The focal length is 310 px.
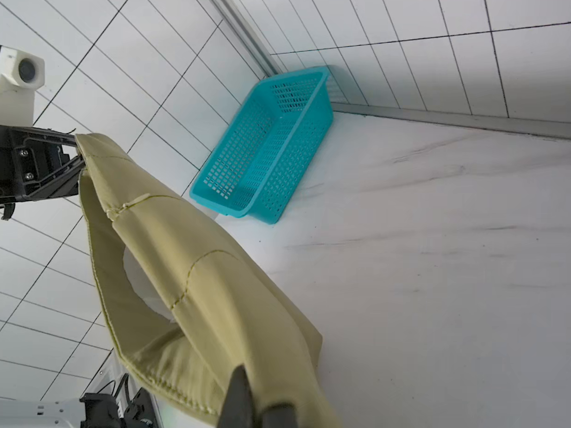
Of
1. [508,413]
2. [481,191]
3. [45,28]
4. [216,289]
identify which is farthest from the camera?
[45,28]

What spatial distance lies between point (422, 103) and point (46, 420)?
771mm

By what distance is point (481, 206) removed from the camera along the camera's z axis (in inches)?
17.65

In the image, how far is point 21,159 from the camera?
0.889 feet

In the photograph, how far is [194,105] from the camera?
2.392ft

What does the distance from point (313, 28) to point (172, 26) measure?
1.019 ft

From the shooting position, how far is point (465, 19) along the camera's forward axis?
0.405 m

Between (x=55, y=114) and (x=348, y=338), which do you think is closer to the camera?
(x=348, y=338)

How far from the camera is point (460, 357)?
14.95 inches

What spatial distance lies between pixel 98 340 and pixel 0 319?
0.217 m

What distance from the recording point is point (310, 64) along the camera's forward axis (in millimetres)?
686

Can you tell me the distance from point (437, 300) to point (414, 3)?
36.8cm

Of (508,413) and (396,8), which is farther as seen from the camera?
(396,8)

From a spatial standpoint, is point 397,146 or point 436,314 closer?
point 436,314

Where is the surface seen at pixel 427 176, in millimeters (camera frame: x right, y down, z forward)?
(224, -56, 517)

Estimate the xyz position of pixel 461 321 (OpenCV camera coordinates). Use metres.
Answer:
(0.209, 0.120, 0.396)

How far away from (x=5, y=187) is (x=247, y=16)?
0.600m

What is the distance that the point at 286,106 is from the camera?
2.637 ft

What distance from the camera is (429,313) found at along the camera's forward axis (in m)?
0.420

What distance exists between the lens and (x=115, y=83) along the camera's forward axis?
61.8 cm

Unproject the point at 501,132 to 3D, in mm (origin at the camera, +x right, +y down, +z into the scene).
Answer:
(314, -112, 483)

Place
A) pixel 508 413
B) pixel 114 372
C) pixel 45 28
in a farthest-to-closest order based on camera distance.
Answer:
pixel 114 372 > pixel 45 28 > pixel 508 413

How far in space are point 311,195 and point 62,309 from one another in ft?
2.064
